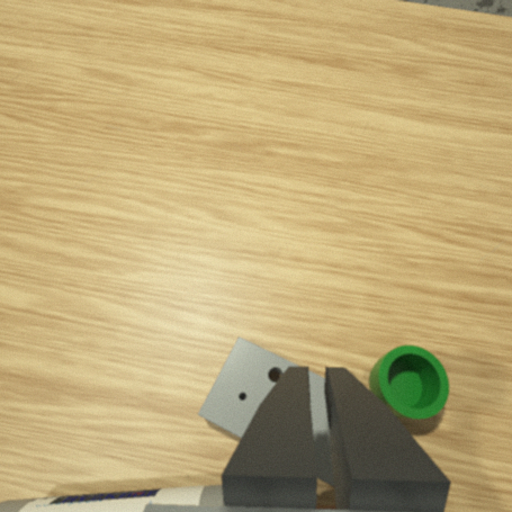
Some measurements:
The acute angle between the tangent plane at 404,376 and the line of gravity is 90 deg.
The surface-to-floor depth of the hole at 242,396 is 0.9 centimeters.
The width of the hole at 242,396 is 0.5 centimeters.
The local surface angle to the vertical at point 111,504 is 25 deg.
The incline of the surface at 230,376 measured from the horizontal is 0 deg.
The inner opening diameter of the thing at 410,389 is 3.0 centimeters.
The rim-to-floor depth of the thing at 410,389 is 2.3 centimeters.
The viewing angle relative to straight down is 26 deg.
